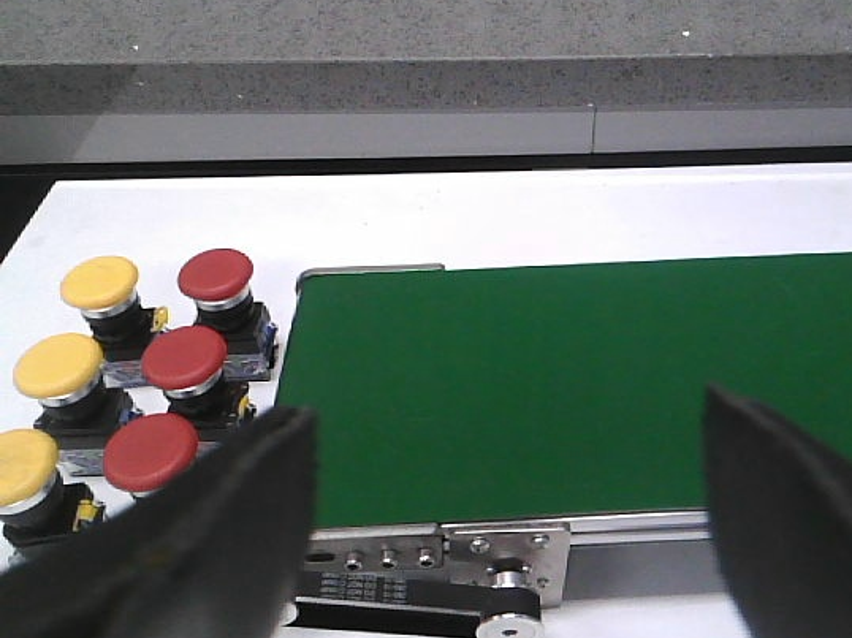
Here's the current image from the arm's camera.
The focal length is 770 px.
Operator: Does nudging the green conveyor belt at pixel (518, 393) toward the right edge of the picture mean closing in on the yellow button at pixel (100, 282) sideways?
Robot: No
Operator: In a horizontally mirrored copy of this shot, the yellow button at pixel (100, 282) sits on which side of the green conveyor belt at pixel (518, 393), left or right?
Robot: Right
